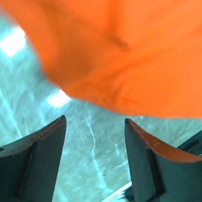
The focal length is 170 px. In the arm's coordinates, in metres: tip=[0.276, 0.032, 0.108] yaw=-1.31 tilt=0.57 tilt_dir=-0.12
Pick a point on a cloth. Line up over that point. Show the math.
Cloth: at (136, 55)
Going straight down, the gripper lands at: (82, 90)
Offset right in the image ≈ 0.080 m
Offset up in the image ≈ 0.050 m
Image right, in the arm's axes = (cos(yaw), sin(yaw)) = (cos(-1.31), sin(-1.31)) = (0.258, -0.966)
Image up, in the arm's axes = (-sin(yaw), cos(yaw)) = (0.966, 0.258)
Move = offset right × image right + offset up × image up = 0.080 × (0.258, -0.966) + 0.050 × (0.966, 0.258) = (0.069, -0.064) m
Goal = tip + move = (0.276, 0.032) + (0.069, -0.064) = (0.345, -0.032) m
Length of the move = √(0.069² + (-0.064)²) = 0.094 m
Lined up already (within 0.02 m)? 0.094 ≥ 0.02, so no
